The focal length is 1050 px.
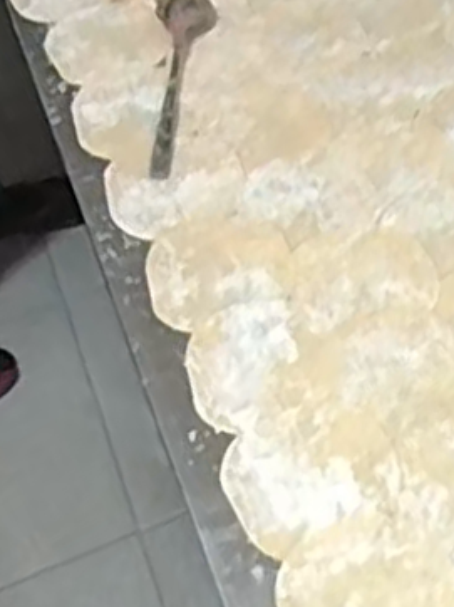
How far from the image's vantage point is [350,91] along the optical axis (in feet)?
2.265

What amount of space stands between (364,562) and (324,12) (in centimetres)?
40.0

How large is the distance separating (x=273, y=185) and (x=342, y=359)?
0.437 ft

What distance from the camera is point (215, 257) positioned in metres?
0.623

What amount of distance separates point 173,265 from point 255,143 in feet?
0.348

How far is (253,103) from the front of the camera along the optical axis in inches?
27.27

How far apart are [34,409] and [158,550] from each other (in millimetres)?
293

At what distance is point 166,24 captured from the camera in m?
0.729

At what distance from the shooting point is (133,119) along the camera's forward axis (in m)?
0.693

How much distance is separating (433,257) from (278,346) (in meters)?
0.106

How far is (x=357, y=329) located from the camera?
23.04 inches

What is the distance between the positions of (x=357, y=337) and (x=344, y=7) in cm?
27.8

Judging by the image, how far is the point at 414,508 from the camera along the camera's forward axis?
1.711 ft

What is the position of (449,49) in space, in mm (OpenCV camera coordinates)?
(153, -175, 704)

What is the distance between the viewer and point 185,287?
0.615 m

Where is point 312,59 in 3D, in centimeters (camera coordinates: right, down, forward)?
(5.8, -16.8, 71.0)

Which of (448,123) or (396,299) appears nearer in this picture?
(396,299)

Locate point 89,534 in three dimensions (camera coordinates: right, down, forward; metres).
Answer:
(-0.169, 0.288, 1.383)

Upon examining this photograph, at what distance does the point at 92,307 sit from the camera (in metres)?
1.566
